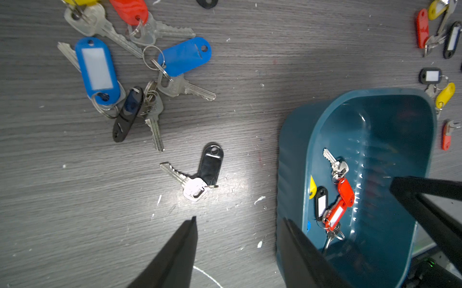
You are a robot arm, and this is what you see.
From the gripper's perspective, how far above or below its aim is the red tag near (132, 9)? -> 11.6 centimeters up
From the gripper's perspective, how far above or below its aim is the blue tag near (190, 54)? -> 8.6 centimeters up
From the gripper's perspective, how far above or below its aim is the key near (98, 26)? -> 10.5 centimeters up
sideways offset the red tag near (132, 9) vs gripper -> 8.0 centimeters left
Could you estimate how far the key near (98, 26) is from the camera? -> 12.4 centimeters
Lateral offset, tool tip to the blue tag near (190, 54)? -> 4.0 centimeters left
